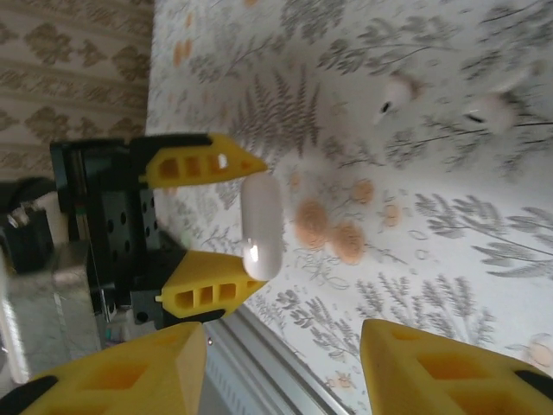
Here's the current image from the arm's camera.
<question>Verify: the surface at 80,215 has smaller depth from the camera than the surface at 227,183.</question>
<answer>yes</answer>
<question>Depth to the surface at 280,41, please. Tell me briefly.</question>
<answer>301 mm or so.</answer>
<question>Please determine whether the surface at 207,79 is closer to the camera than the surface at 392,178.</question>
<answer>no</answer>
<question>Tell me the distance between the camera and the surface at 495,74. Tell me briefly.</question>
<answer>Depth: 162 mm.</answer>
<question>Estimate the camera's range to the surface at 222,24. Tell me briefly.</question>
<answer>Roughly 391 mm.</answer>
<question>how far between the surface at 80,215 and the surface at 280,41
Tell me briefly.</question>
<answer>Best guess: 228 mm.</answer>
<question>Give an estimate of the distance between the surface at 207,79 and the surface at 222,24. Tell me briefly.</question>
<answer>About 65 mm apart.</answer>
<question>What is the Euclidean distance between the surface at 495,74 and the surface at 227,183? Tell me briefly.</question>
<answer>Straight line: 277 mm.</answer>
